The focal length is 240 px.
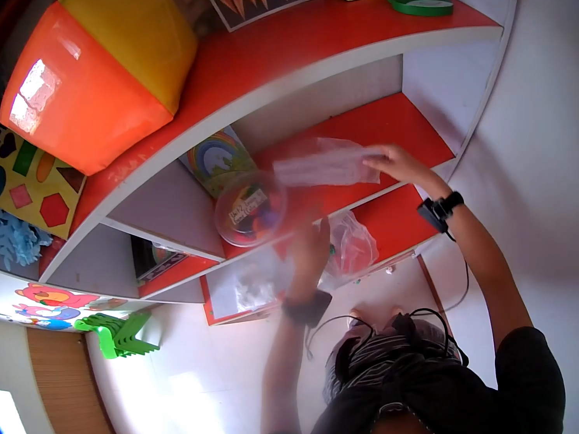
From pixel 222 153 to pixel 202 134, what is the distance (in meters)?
0.337

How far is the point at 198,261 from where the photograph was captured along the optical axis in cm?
59.6

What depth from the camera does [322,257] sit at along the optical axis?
1.214 feet

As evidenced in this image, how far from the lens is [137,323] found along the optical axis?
71.00 inches

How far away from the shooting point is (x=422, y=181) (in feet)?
1.142

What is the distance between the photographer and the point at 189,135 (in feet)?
0.707

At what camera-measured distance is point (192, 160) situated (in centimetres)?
53.1

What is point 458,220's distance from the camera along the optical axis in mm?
309

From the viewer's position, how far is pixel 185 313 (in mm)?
1823

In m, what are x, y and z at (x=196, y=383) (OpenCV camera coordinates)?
(-0.966, 1.652, 1.842)

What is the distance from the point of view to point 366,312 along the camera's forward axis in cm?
126.0

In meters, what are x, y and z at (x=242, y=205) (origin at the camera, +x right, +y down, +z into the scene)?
(-0.100, -0.026, 0.507)

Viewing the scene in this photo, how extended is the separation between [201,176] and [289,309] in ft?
1.304

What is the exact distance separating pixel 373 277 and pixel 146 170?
4.422 feet

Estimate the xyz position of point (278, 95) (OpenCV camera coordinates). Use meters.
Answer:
(-0.011, -0.114, 0.204)
